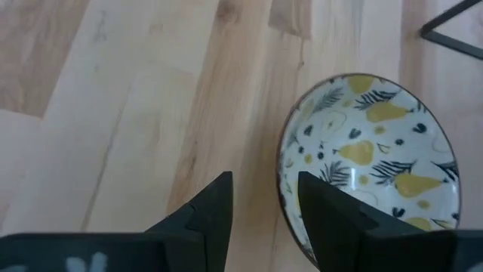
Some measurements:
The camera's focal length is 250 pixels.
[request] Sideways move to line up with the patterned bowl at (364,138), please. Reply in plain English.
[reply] The sideways correction needed to align the end effector with the patterned bowl at (364,138) is 8.0 centimetres right.
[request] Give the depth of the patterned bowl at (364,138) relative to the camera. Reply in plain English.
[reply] The depth at the patterned bowl at (364,138) is 18.0 centimetres.
